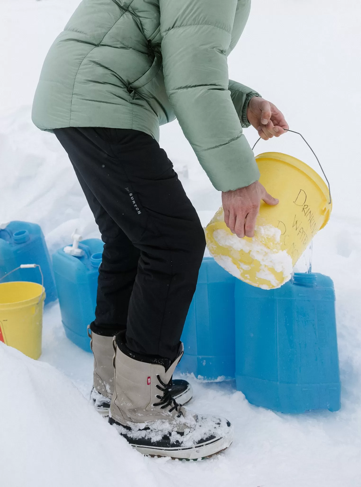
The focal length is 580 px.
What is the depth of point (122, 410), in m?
1.443
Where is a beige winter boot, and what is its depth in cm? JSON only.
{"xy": [159, 410], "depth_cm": 144.2}
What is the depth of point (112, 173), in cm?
131.3
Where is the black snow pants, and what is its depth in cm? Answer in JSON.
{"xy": [137, 236], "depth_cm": 133.5}
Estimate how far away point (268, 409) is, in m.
1.636
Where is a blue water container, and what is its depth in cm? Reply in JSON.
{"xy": [288, 345], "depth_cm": 159.3}
